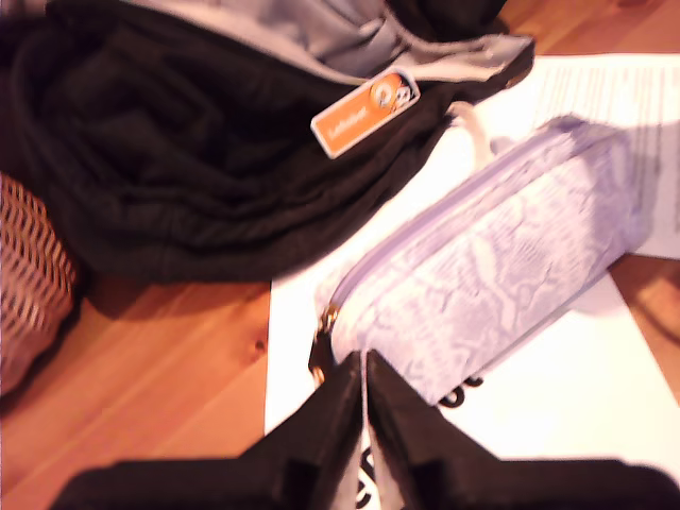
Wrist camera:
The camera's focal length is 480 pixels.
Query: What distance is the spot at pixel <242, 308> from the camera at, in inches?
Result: 13.1 inches
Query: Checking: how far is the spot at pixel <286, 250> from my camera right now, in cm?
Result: 33.1 centimetres
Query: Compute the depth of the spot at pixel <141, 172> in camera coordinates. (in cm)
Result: 31.5 centimetres
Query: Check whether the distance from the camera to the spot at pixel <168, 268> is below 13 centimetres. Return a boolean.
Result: false
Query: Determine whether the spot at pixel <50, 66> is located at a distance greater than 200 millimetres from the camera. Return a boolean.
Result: true
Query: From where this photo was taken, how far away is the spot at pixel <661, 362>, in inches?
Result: 9.6 inches
